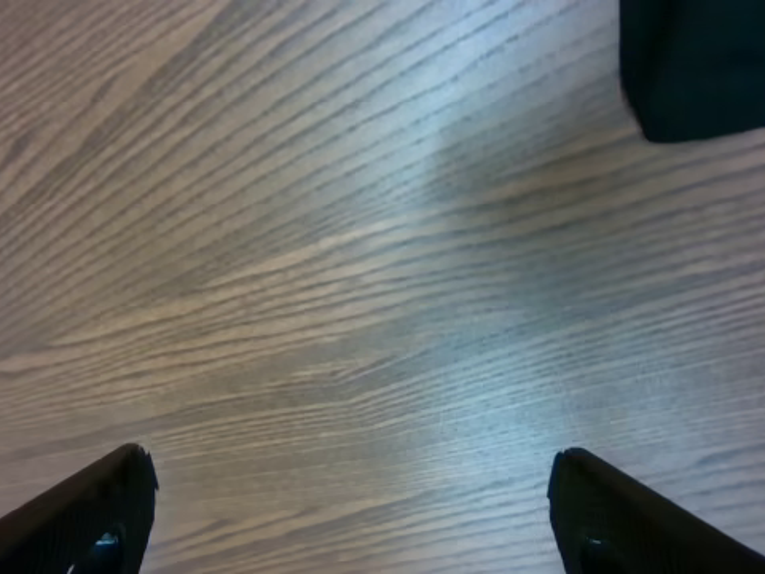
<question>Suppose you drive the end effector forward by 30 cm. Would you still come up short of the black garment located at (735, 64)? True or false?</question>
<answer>False</answer>
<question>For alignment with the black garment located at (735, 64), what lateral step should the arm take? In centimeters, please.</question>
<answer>Should be 13.4 cm right.</answer>
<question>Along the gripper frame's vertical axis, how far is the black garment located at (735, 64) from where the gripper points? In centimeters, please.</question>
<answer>About 6.7 cm up.</answer>
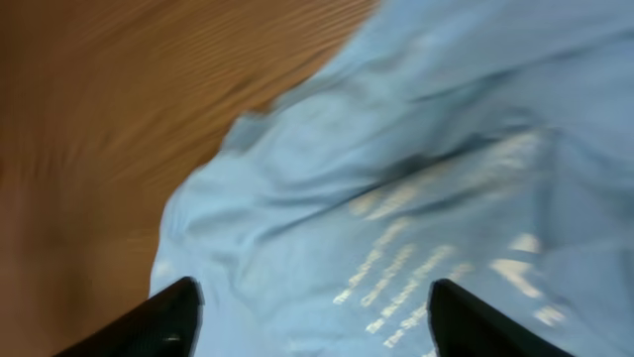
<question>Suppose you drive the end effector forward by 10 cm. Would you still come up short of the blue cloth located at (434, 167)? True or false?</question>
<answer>True</answer>
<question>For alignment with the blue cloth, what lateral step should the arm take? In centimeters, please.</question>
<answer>Should be 9.0 cm right.</answer>
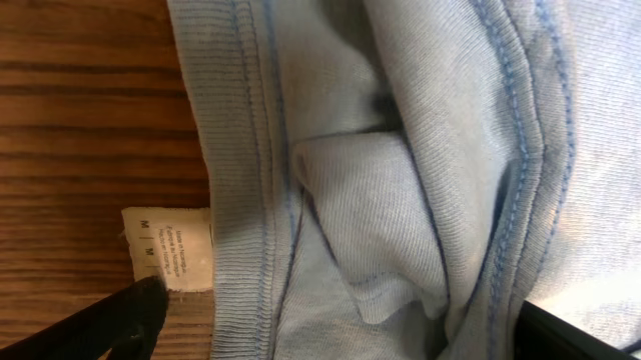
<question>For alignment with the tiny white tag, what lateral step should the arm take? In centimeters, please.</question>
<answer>Should be 4.2 cm left.</answer>
